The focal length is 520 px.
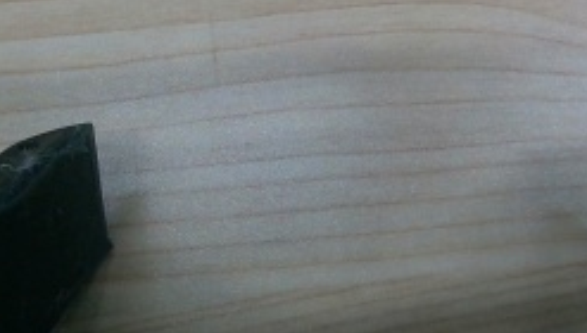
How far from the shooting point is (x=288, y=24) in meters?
0.114

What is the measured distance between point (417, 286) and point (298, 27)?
60 mm

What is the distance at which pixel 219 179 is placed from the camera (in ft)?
0.336

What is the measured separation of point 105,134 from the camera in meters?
0.106

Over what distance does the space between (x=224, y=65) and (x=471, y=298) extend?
2.66 inches

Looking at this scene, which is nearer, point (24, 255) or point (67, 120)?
point (24, 255)

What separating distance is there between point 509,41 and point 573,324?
5.9 cm

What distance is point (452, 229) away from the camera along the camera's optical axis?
9.8 cm

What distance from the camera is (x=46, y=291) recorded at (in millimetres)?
71

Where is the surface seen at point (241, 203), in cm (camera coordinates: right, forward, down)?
(-1.0, 10.1, 0.7)

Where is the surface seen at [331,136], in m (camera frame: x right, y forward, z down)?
(0.008, 0.105, -0.006)

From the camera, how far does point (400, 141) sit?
10.4cm

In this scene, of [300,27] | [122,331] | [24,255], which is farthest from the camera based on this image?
[300,27]

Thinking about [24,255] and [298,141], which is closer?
[24,255]

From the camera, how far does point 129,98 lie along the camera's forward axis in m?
0.109

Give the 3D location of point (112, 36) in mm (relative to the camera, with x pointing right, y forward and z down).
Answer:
(-40, 114, -29)

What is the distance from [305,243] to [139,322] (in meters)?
0.032

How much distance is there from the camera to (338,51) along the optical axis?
0.111 metres

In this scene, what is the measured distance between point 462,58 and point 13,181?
89 millimetres

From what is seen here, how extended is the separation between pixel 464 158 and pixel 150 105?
0.065 m

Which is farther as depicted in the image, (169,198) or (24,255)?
(169,198)

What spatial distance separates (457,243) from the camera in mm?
97

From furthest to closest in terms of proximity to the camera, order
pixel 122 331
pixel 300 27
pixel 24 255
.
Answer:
pixel 300 27, pixel 122 331, pixel 24 255
